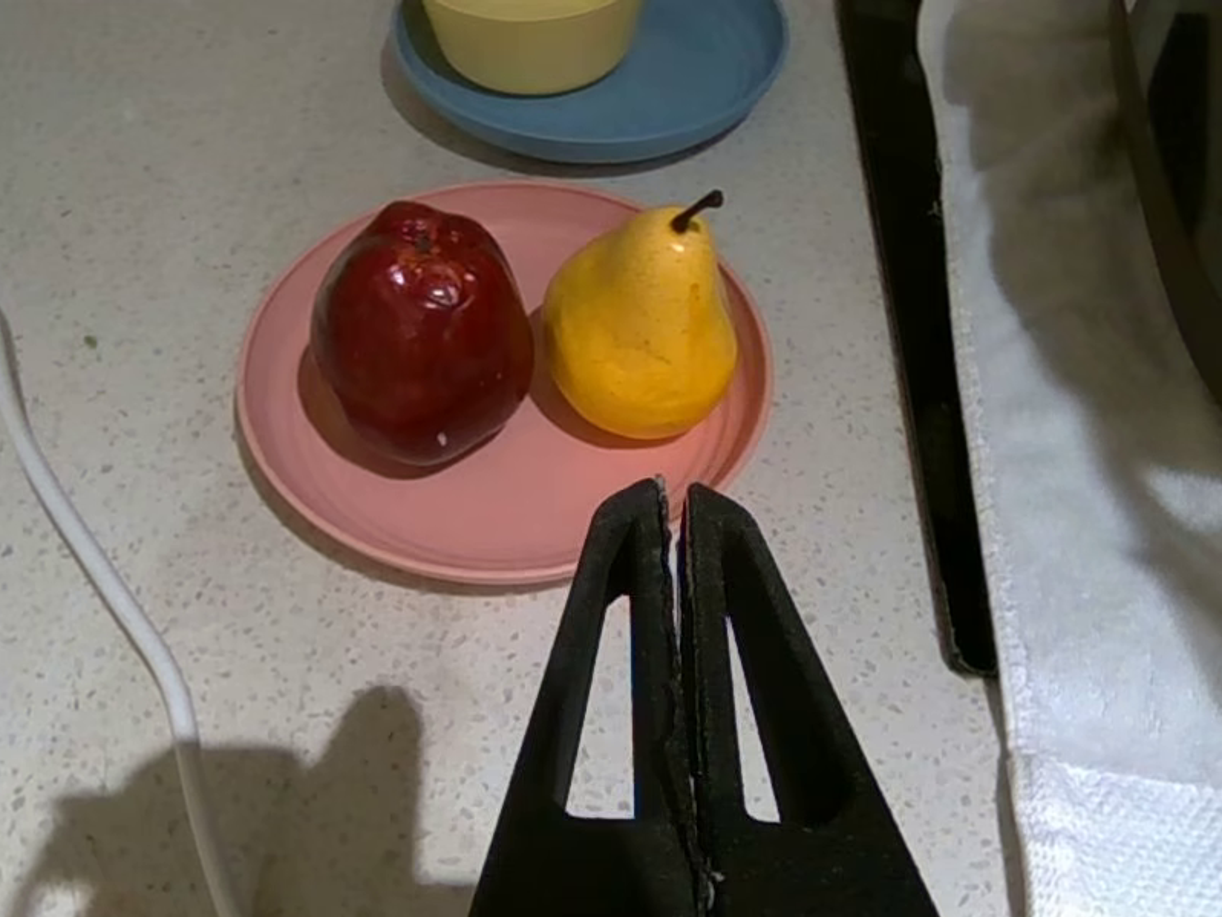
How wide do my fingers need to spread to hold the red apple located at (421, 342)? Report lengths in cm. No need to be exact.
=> It's about 7 centimetres across.
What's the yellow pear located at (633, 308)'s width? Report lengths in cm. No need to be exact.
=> It measures about 6 centimetres.
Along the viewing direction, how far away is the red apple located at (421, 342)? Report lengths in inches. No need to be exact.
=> It's about 12 inches away.
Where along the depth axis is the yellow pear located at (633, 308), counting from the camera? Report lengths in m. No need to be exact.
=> Around 0.33 metres.
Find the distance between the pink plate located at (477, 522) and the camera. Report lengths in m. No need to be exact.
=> Depth: 0.36 metres.
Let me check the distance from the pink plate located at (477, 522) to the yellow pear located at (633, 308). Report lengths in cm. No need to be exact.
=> Around 9 centimetres, point to point.
